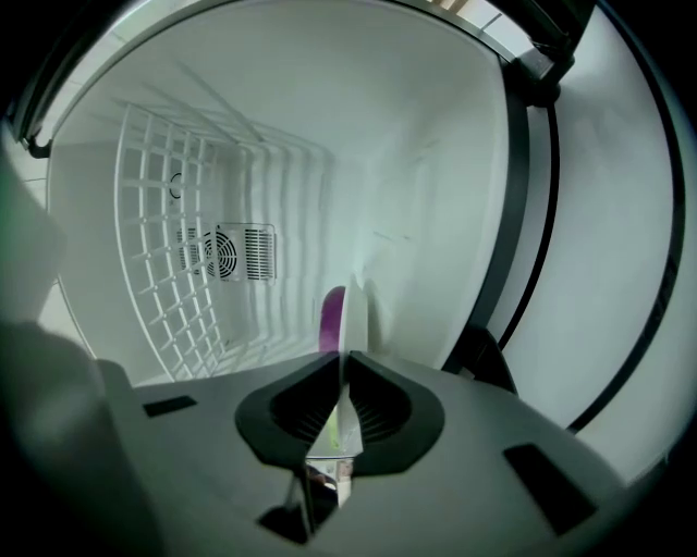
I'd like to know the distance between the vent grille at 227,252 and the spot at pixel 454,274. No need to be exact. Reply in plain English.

I'd say 12 inches.

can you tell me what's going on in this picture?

a gripper is holding a thin white and purple item inside a mostly empty white compartment with a wire rack and a vented panel.

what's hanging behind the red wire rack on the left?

the rack is white, not red

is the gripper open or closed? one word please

closed

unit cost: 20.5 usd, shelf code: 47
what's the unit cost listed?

the unit cost is 20.5 usd.

